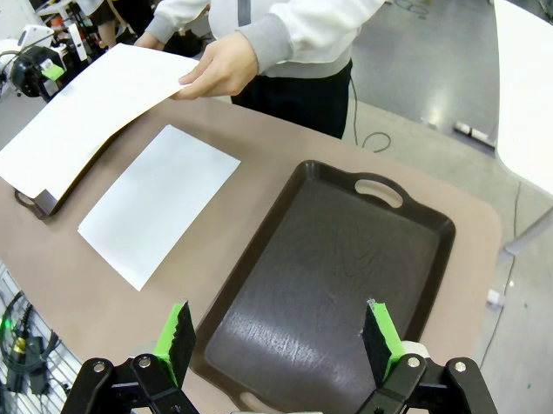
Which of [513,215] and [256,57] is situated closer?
[256,57]

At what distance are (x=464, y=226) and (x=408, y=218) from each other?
11.2 centimetres

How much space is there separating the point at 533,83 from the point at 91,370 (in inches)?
44.38

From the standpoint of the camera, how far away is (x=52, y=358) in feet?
1.80

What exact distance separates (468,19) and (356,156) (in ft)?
10.56

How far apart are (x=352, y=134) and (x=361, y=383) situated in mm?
1582

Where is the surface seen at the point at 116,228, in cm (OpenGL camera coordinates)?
(-30.4, -3.9, -54.4)

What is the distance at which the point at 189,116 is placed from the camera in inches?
25.98

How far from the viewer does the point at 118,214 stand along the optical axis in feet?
1.83

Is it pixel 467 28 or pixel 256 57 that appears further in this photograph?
pixel 467 28

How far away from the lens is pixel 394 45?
218.8cm

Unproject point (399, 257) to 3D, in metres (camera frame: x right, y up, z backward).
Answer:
(0.193, -0.079, -0.464)

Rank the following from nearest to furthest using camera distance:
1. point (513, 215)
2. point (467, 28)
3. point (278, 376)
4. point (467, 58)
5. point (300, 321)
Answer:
point (278, 376)
point (300, 321)
point (513, 215)
point (467, 58)
point (467, 28)

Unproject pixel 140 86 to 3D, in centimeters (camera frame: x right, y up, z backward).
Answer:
(-19.4, 17.4, -40.0)

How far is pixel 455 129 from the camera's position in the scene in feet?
5.72

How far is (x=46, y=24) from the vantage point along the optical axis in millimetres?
2116

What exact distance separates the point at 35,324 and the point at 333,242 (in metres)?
0.76

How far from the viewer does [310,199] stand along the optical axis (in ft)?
1.73

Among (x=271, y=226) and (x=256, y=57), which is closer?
(x=256, y=57)

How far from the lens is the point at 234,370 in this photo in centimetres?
40.8

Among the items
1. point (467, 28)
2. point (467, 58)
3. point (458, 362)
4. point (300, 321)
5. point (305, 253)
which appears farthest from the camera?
point (467, 28)

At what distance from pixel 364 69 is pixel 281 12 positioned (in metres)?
1.90

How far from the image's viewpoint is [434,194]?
1.692ft
